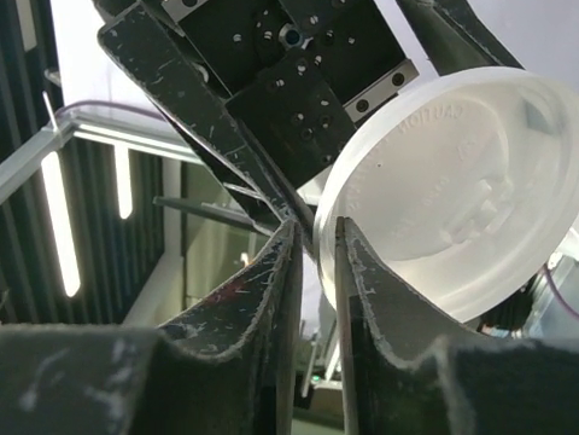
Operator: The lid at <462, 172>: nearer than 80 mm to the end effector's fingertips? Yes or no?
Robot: Yes
